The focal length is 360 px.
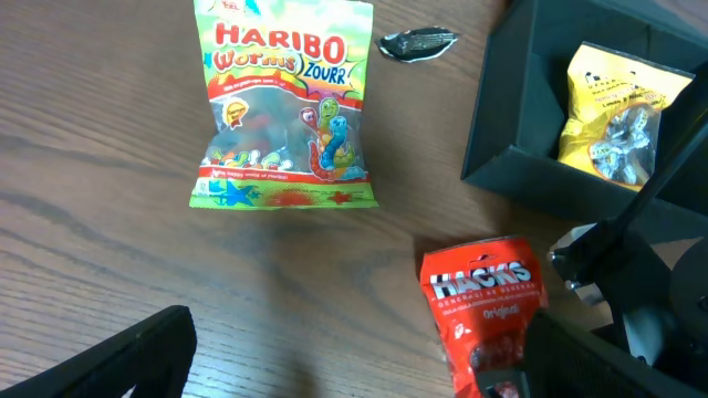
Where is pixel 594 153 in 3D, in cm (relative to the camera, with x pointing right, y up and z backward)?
(21.5, 4.2, -32.2)

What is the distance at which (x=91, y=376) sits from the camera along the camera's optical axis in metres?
0.062

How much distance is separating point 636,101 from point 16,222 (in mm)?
530

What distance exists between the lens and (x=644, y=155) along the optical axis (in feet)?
1.092

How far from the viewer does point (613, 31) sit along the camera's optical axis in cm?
34.4

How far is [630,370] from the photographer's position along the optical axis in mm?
61

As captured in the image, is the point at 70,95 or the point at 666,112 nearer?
the point at 70,95

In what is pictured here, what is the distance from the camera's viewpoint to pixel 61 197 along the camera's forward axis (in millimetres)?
266

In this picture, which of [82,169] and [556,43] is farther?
[556,43]

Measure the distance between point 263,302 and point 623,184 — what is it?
33.6cm

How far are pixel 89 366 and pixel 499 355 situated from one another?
26.4 cm

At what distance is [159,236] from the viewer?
0.272 meters

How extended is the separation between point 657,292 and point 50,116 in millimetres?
422

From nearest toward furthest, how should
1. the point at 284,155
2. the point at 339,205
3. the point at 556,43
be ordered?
the point at 284,155 < the point at 339,205 < the point at 556,43

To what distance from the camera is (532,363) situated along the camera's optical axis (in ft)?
0.297

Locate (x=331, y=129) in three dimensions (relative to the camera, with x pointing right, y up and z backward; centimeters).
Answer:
(-2.1, 5.7, -29.7)

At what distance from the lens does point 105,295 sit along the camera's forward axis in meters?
0.254
